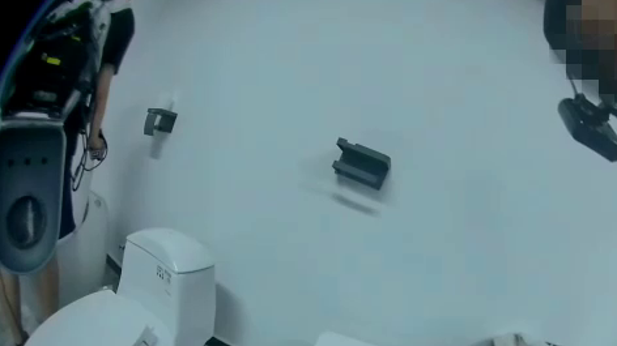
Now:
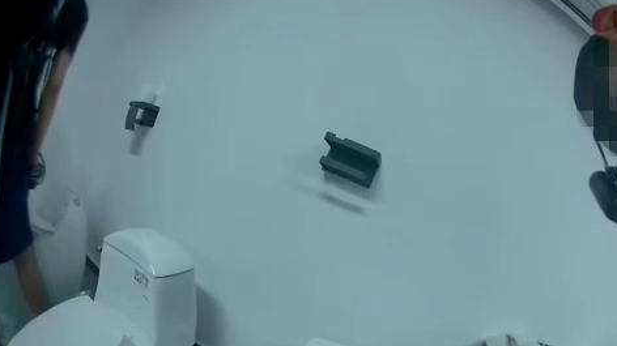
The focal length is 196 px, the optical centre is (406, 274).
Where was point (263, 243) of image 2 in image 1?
[279, 242]
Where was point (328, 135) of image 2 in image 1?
[340, 140]
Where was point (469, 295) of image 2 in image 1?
[477, 293]
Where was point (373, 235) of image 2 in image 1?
[383, 235]
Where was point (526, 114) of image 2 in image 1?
[532, 114]
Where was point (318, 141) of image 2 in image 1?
[330, 146]
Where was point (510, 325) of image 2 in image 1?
[517, 324]
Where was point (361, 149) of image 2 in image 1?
[371, 154]
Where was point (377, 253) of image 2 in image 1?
[387, 252]
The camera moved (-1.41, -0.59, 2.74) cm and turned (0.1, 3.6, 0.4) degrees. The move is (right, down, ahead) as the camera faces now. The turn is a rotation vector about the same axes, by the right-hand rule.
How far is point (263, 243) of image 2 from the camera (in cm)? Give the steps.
Same point in image 1: (279, 242)
Lens distortion: too large to triangulate
Estimated depth: about 61.9 cm
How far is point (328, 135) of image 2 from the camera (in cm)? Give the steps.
Same point in image 1: (340, 140)
Lens distortion: too large to triangulate
Estimated depth: about 47.3 cm
